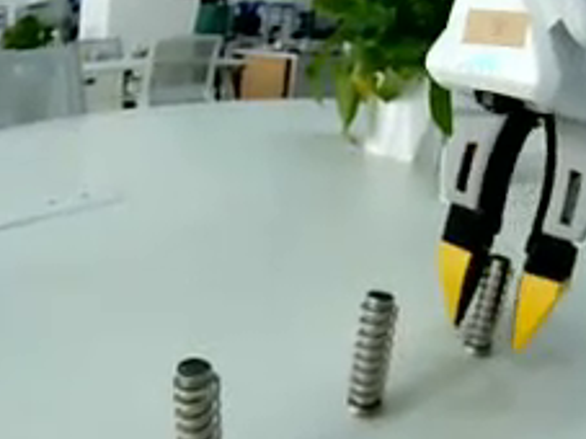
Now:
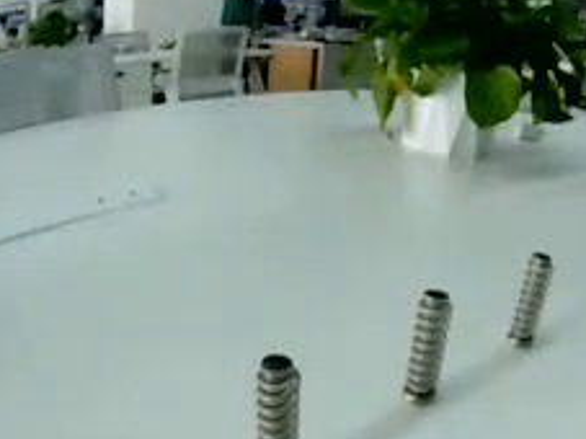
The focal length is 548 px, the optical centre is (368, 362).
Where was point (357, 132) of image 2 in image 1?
[321, 138]
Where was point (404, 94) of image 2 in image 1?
[368, 98]
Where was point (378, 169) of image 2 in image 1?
[339, 174]
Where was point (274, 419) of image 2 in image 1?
[195, 430]
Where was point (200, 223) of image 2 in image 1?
[153, 226]
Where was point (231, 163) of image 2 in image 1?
[190, 168]
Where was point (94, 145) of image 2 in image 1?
[56, 149]
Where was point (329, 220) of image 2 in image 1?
[284, 225]
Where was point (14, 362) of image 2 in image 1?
out of view
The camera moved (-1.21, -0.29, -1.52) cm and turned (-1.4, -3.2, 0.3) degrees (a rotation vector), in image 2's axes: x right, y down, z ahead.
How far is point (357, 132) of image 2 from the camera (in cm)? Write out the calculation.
Same point in image 1: (321, 138)
Lens distortion: too large to triangulate
Depth ~ 81.2 cm
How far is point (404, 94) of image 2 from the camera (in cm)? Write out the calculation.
Same point in image 1: (368, 98)
Lens distortion: too large to triangulate
Depth ~ 70.4 cm
